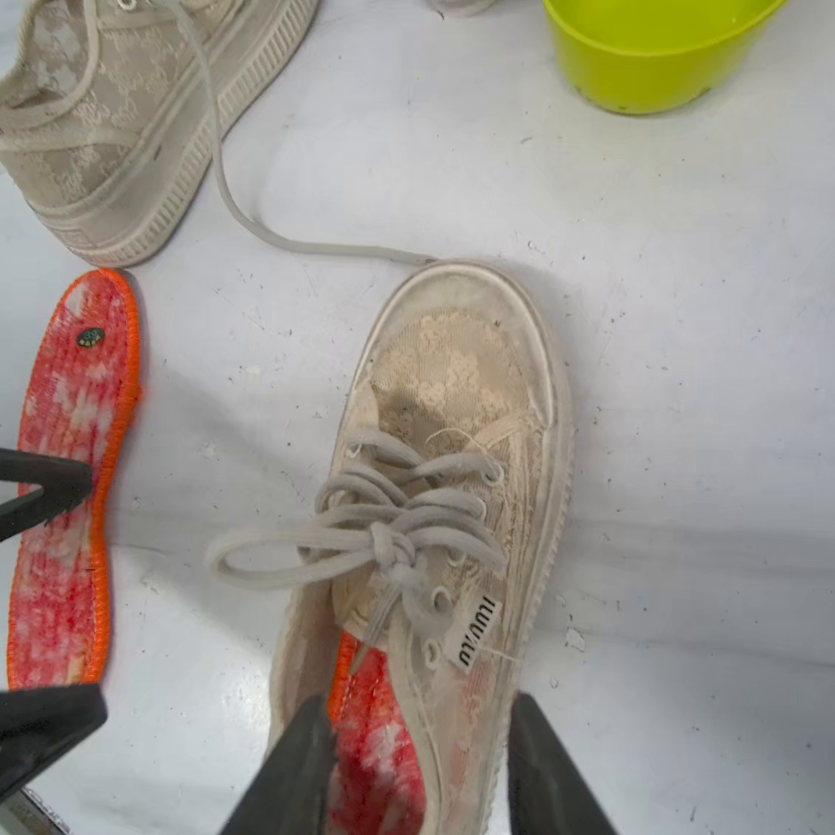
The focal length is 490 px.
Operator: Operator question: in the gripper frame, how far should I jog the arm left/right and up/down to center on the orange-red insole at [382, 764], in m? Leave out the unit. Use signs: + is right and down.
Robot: -0.01, 0.08
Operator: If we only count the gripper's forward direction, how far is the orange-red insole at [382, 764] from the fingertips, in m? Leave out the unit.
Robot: 0.04
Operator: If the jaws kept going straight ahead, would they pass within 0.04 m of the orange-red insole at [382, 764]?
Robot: no
